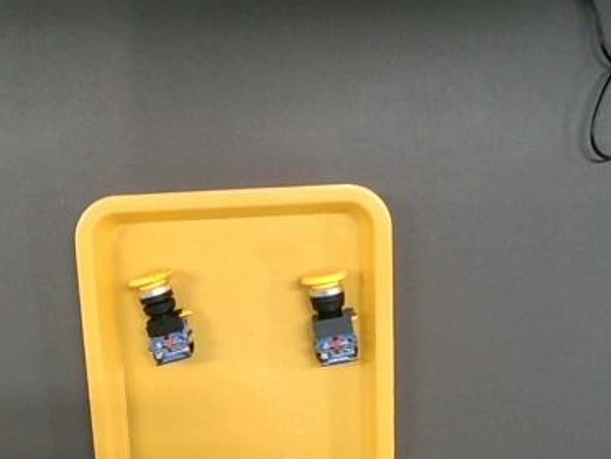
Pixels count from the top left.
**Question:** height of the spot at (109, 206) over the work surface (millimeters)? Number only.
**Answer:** 29

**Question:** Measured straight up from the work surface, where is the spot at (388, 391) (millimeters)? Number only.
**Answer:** 29

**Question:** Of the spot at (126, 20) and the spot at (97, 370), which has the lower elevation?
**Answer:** spot at (126, 20)

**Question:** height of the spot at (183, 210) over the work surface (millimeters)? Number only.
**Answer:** 24

